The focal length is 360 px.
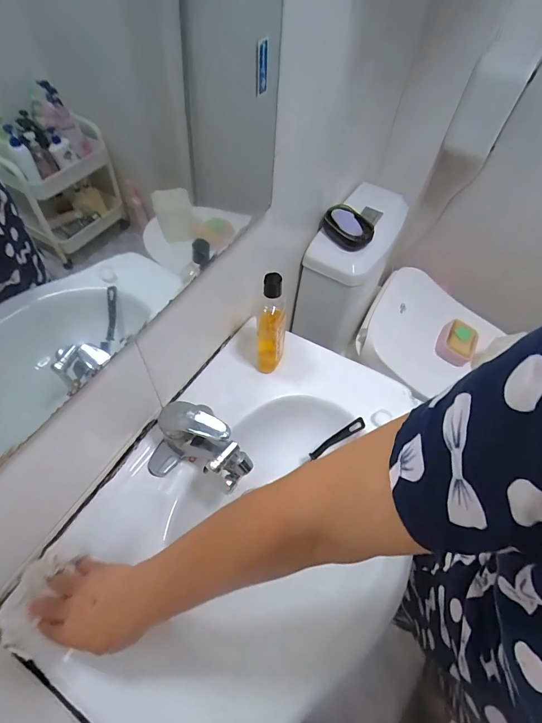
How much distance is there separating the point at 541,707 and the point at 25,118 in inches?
83.65

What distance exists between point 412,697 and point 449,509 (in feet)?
3.561

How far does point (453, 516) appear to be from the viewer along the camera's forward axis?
18.9 centimetres

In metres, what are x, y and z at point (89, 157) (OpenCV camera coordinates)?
(-0.832, -0.936, 1.672)

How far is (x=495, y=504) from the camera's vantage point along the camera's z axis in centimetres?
17.4

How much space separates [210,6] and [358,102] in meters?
0.495

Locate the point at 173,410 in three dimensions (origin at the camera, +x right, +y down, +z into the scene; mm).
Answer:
(-133, 67, 499)

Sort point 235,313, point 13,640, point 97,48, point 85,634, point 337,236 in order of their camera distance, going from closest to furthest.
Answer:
point 85,634
point 13,640
point 235,313
point 337,236
point 97,48

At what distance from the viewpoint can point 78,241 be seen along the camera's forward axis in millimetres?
1775

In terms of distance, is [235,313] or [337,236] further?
[337,236]

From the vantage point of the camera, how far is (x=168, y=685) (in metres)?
0.405

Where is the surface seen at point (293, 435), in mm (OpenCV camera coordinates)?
(38, 130, 635)

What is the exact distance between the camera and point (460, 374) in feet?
3.182

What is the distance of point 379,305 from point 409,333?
11.3 cm

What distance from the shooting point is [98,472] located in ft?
1.711

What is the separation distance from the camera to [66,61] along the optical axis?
1.513 metres

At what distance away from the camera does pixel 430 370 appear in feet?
3.152

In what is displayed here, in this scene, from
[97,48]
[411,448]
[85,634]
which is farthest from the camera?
[97,48]

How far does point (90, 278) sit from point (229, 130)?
876 millimetres

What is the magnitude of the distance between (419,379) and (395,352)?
91 mm

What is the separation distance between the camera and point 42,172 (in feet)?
4.910

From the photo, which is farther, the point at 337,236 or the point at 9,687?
the point at 337,236

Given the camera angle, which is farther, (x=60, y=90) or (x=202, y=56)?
(x=60, y=90)
